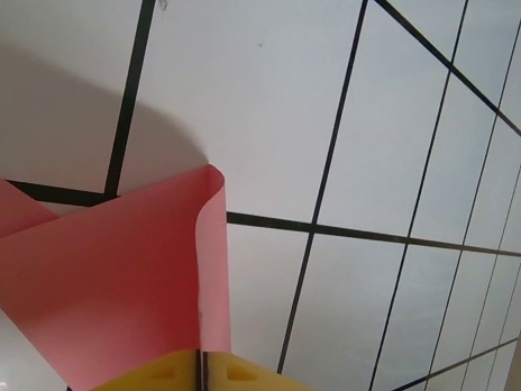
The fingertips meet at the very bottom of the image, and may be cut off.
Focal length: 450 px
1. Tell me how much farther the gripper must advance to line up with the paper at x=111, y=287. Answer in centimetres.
Looks like 3.1 centimetres.
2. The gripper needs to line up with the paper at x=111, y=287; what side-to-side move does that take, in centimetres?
About 2.5 centimetres left.
